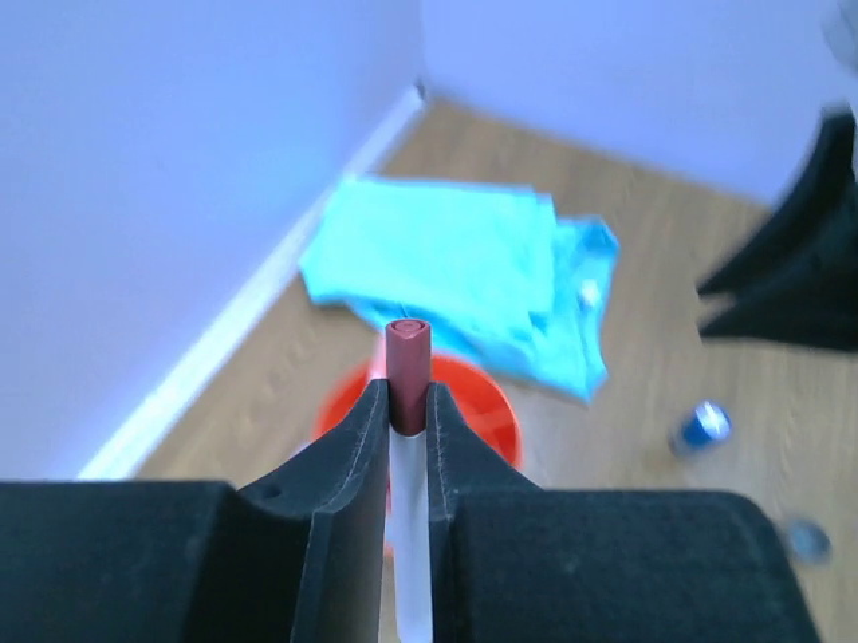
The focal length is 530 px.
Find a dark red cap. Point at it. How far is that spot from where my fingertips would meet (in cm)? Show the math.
Where the fingertips would meet: pixel (409, 394), depth ≈ 14.9 cm
Dark red cap: pixel (406, 335), depth ≈ 14.3 cm
Forward = object depth - fingertip depth = 14.3 - 14.9 = -0.6 cm
Right of the fingertips ≈ -0.1 cm
Down from the fingertips ≈ -1.7 cm
Distance = √(forward² + right² + down²) = √((-0.6)² + (-0.1)² + (-1.7)²) = 1.8 cm
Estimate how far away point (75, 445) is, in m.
0.440
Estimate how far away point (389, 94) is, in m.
0.689
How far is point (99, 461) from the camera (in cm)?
46.8
